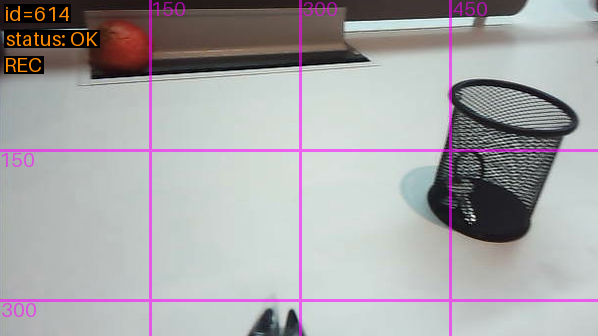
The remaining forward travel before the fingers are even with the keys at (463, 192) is 22.0cm.
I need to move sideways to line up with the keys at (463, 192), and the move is 11.5cm to the right.
